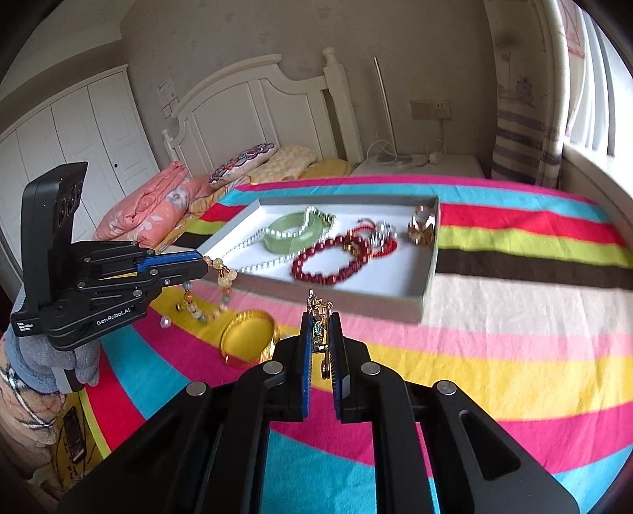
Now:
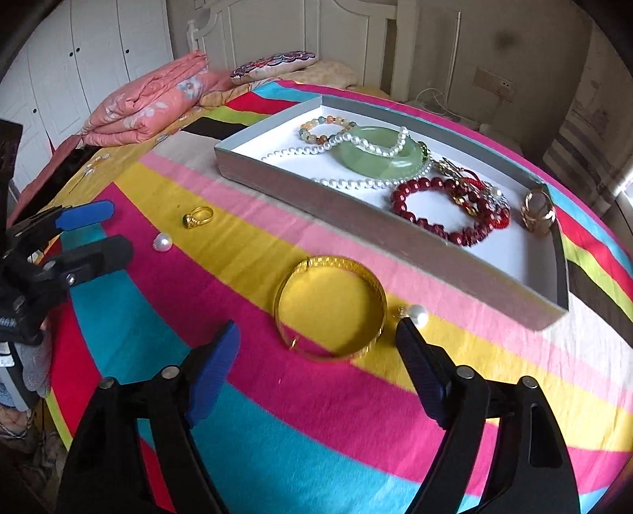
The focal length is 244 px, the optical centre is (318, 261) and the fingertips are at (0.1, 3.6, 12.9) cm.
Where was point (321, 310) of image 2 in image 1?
[246, 341]
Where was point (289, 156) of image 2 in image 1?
[239, 250]
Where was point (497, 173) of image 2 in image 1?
[394, 208]
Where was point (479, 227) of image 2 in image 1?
[353, 264]
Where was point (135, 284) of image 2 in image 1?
[152, 347]
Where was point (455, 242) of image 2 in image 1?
[330, 282]
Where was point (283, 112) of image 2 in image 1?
[235, 217]
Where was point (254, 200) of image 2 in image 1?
[216, 289]
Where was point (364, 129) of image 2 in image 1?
[282, 218]
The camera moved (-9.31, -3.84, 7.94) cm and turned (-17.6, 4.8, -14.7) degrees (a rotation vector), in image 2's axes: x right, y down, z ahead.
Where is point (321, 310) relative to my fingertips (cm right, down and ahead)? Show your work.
Match in image 1: (246, 341)
Lens distortion: too large to triangulate
Estimated depth ≈ 13.0 cm
Right of the camera = (x - centre x) * depth / focal length = (321 - 318) * 13.0 / 244 = 0.2 cm
Down from the camera = (y - centre y) * depth / focal length = (310 - 261) * 13.0 / 244 = 2.6 cm
Offset = (right, down, depth) - fingertips = (0.2, 2.6, 13.0) - (0.1, 3.6, 12.9) = (0.1, -1.0, 0.1) cm
Between the fingers? yes
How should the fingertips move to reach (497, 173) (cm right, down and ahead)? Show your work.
Match in image 1: (394, 208)
Lens distortion: too large to triangulate
Estimated depth ≈ 19.7 cm
Right of the camera ≈ 19.1 cm
Down from the camera ≈ -9.5 cm
Offset = (right, down, depth) - fingertips = (19.1, -9.5, 19.7) - (0.1, 3.6, 12.9) = (19.0, -13.1, 6.8) cm
Between the fingers? no
